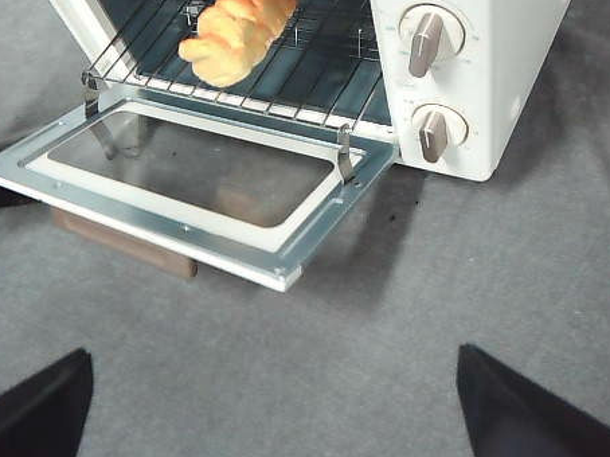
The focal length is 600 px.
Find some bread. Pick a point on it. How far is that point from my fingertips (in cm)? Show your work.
Where the fingertips would meet: at (279, 366), depth ≈ 12.3 cm
Bread: at (238, 28), depth ≈ 42.8 cm
Forward = object depth − fingertip depth = 42.8 − 12.3 = 30.5 cm
Right of the fingertips ≈ -2.6 cm
Down from the fingertips ≈ -16.6 cm
Straight-line distance = √(forward² + right² + down²) = √(30.5² + (-2.6)² + (-16.6)²) = 34.8 cm
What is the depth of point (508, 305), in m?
0.396
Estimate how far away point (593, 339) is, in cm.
37.0
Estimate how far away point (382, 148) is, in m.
0.441
